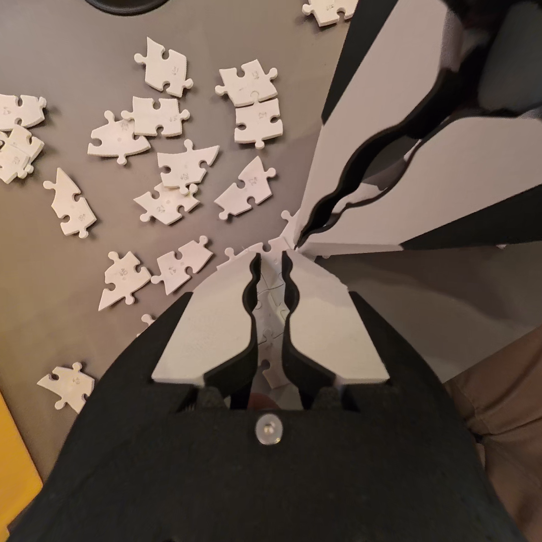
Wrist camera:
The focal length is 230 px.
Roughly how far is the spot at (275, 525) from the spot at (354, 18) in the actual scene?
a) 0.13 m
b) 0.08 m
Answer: a)
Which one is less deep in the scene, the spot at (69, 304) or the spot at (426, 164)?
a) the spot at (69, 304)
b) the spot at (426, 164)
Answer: b)
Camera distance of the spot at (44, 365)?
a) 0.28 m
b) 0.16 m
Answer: b)
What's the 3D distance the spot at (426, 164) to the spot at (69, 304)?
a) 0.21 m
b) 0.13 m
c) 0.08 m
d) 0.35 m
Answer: a)
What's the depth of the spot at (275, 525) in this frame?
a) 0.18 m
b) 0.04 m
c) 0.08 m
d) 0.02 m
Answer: b)
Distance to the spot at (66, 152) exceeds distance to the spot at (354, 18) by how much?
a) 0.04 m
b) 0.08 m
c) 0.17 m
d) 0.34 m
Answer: b)
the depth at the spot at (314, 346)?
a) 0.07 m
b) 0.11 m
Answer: a)
